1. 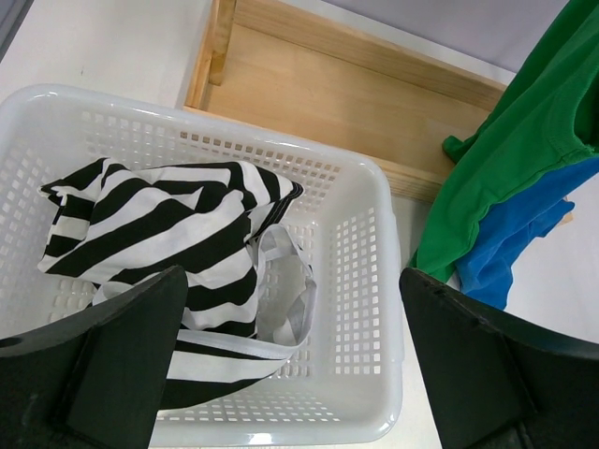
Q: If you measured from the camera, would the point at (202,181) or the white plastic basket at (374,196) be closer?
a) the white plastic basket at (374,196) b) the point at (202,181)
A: b
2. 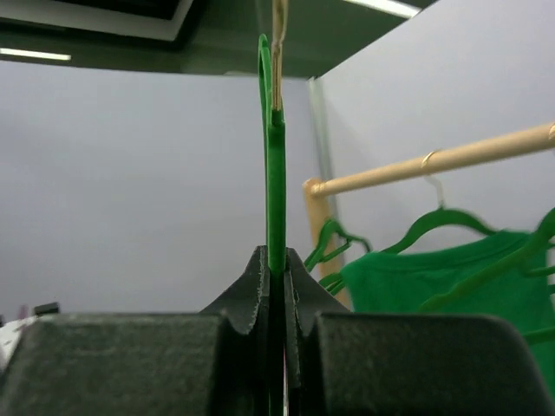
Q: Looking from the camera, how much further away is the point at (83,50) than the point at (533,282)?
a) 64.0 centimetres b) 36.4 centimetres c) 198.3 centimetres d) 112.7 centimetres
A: d
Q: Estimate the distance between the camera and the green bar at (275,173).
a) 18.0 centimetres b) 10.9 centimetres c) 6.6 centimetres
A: b
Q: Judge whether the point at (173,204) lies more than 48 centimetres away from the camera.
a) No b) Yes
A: b
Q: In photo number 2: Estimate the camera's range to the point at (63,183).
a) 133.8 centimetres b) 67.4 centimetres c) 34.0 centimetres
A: b
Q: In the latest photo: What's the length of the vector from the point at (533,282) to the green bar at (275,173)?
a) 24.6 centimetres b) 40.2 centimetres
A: b
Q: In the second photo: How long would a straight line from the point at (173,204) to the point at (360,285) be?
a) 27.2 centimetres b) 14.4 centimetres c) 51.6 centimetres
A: c
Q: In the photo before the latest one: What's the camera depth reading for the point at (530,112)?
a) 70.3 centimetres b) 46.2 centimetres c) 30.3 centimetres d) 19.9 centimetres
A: c
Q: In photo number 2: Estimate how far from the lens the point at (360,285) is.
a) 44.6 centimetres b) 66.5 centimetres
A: a
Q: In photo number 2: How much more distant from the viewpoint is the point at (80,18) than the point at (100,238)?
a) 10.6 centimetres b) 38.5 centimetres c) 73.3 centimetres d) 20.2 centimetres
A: c
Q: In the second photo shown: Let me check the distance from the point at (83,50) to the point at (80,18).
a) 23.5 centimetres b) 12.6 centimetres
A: b
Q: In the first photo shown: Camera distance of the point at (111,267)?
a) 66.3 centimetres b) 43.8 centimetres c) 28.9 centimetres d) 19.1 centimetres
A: c
